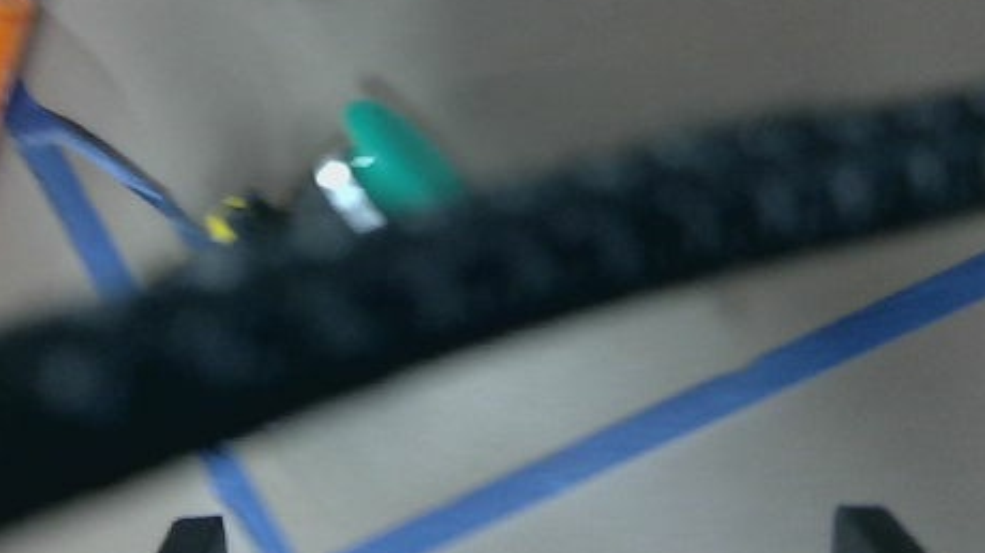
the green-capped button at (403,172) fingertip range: 7.8 centimeters
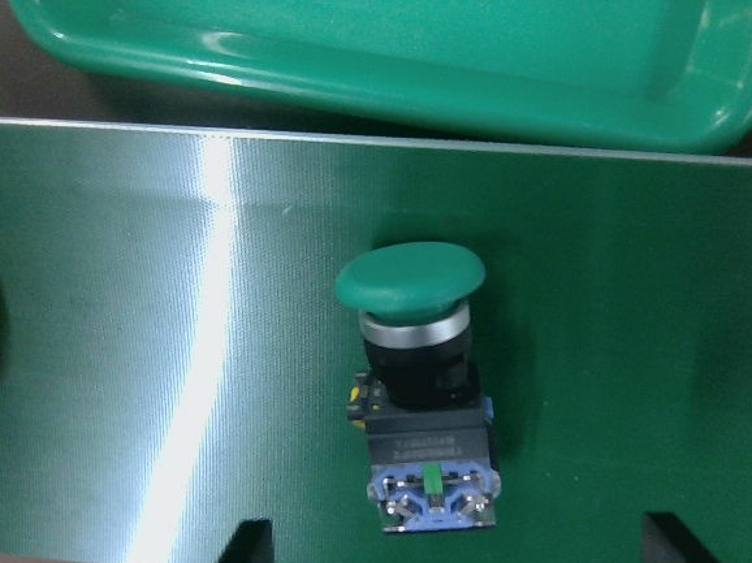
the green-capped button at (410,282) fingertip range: 6.7 centimeters
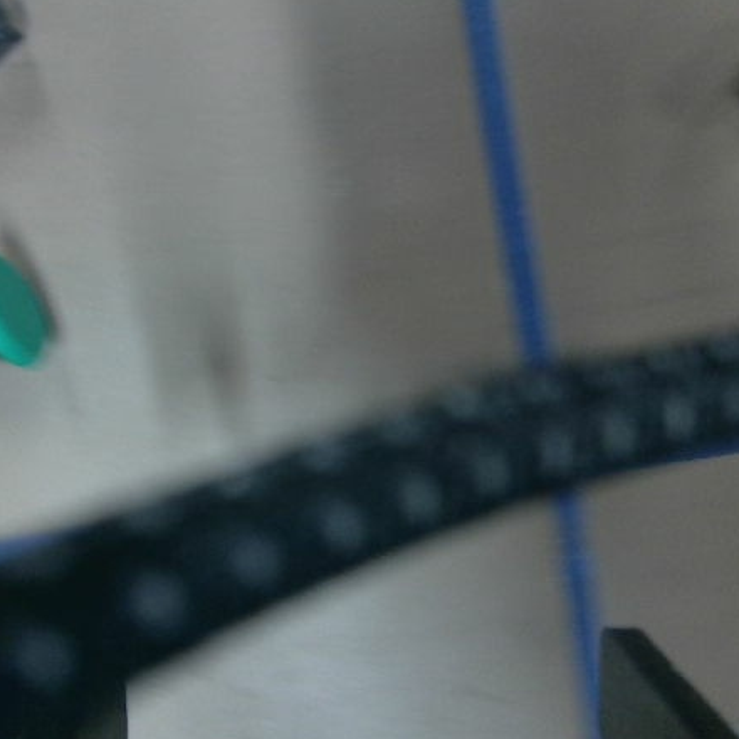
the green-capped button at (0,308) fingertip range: 14.6 centimeters
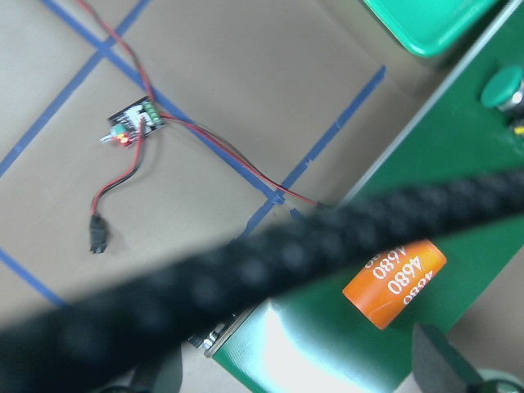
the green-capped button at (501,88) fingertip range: 29.7 centimeters
